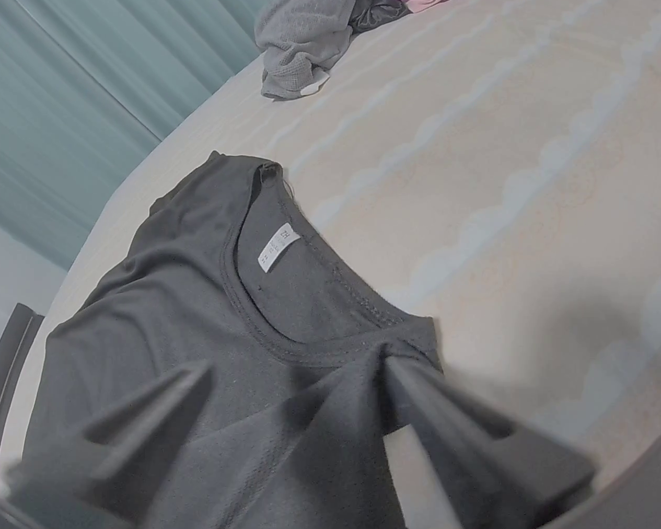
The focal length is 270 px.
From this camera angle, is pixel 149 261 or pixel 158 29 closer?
pixel 149 261

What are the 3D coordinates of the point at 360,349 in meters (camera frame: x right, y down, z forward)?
(0.013, 0.036, 0.113)

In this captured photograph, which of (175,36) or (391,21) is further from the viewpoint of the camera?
(175,36)

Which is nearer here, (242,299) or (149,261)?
(242,299)

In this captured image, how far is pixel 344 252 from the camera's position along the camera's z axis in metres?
0.15

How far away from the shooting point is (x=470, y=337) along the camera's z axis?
9.7 cm

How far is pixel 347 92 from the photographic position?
0.25m

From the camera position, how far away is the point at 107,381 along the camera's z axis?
0.650ft

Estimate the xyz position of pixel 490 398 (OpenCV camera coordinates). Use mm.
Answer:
(55, 46, 84)

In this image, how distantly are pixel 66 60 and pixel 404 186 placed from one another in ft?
6.13

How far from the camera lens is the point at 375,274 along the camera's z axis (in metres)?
0.13

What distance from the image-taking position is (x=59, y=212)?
1.39m

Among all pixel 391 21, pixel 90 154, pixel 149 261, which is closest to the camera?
pixel 149 261

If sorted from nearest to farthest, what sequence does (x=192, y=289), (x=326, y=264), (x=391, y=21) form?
(x=326, y=264)
(x=192, y=289)
(x=391, y=21)

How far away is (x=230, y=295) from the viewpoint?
165mm

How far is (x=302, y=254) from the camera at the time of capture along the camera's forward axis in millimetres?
155

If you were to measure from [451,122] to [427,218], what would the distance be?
7.5 cm

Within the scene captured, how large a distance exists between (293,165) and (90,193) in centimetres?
202.5

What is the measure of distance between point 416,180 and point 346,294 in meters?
0.07

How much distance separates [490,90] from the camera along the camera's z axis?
0.479ft

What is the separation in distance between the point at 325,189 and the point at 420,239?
8.2cm

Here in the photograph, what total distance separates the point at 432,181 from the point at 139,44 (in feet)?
5.42

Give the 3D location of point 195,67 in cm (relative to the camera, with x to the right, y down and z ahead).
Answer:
(-69.8, -103.6, 108.7)
